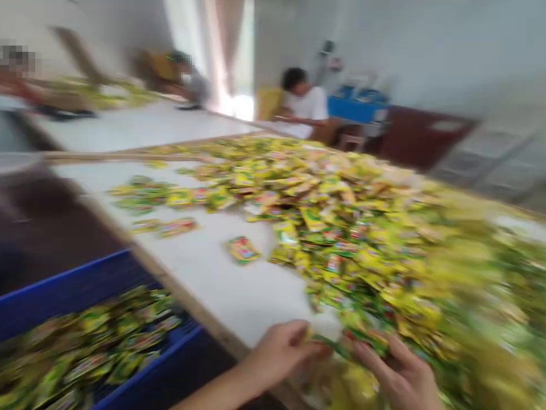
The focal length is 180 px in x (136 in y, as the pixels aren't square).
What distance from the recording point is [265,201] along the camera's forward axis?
22.03 inches

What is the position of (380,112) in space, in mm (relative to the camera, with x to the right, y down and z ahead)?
(1621, -1877, 2502)

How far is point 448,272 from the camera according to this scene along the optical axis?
364 millimetres

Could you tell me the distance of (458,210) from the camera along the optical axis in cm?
55.2

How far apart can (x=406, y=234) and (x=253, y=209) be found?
16.84 inches

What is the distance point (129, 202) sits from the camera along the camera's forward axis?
0.63 meters

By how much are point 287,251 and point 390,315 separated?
27.1 cm

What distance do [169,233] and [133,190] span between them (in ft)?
0.93

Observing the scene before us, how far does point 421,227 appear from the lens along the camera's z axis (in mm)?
441

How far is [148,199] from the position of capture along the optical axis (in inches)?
25.40

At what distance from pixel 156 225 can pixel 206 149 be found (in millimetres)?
655

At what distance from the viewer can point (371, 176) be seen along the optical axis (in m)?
0.50

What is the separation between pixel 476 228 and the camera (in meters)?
0.51

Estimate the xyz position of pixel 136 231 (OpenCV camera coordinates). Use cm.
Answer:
(-38.6, 10.1, 56.3)

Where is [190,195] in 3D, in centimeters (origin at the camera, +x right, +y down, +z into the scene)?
(-26.4, -4.0, 61.4)

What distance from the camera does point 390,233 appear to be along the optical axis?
41.8cm
